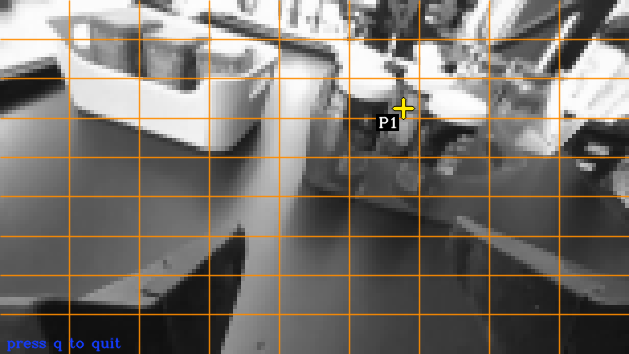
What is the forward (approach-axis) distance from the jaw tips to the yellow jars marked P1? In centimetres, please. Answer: For the fingertips to be even with the yellow jars marked P1, the arm must advance 26 centimeters.
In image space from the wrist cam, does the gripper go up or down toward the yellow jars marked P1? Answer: In image space, the end effector points at the yellow jars marked P1 after moving up.
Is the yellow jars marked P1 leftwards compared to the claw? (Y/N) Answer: N.
